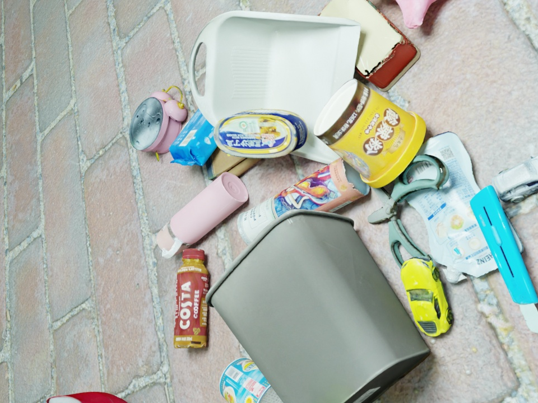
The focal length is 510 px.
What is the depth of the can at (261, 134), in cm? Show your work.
Edge pixels: (213, 132), (307, 132)
True size across the view: about 15.0 cm
Apparent size = 307 - 213 = 94 px
Distance from the camera = focal length * true size / apparent size = 510 * 15.0 / 94 = 81.4 cm
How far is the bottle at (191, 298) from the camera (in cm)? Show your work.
Edge pixels: (193, 248), (190, 348)
True size across the view: about 18.0 cm
Apparent size = sqrt((193 - 190)^2 + (348 - 248)^2) = 100 px
Distance from the camera = focal length * true size / apparent size = 510 * 18.0 / 100 = 91.8 cm
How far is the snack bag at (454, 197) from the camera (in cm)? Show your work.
Edge pixels: (435, 135), (476, 277)
True size across the view: about 19.3 cm
Apparent size = sqrt((476 - 435)^2 + (277 - 135)^2) = 148 px
Distance from the camera = focal length * true size / apparent size = 510 * 19.3 / 148 = 66.5 cm
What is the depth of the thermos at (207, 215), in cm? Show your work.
Edge pixels: (159, 248), (241, 181)
True size across the view: about 19.4 cm
Apparent size = sqrt((241 - 159)^2 + (248 - 181)^2) = 106 px
Distance from the camera = focal length * true size / apparent size = 510 * 19.4 / 106 = 93.3 cm
